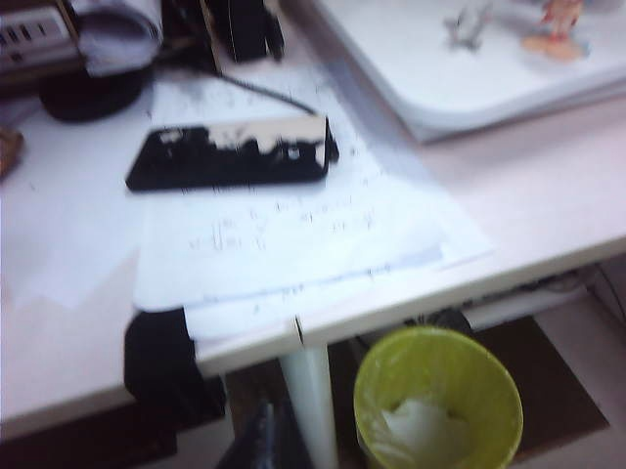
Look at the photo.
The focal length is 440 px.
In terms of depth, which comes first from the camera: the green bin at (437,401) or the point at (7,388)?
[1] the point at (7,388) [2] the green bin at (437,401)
[1]
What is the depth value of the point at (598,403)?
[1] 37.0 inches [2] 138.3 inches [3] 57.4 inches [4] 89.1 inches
[1]
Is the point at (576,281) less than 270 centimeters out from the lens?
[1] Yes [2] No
[1]
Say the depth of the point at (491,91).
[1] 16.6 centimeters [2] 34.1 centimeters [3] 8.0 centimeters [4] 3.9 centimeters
[2]
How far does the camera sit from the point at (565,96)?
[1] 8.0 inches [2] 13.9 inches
[2]
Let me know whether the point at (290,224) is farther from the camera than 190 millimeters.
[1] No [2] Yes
[2]
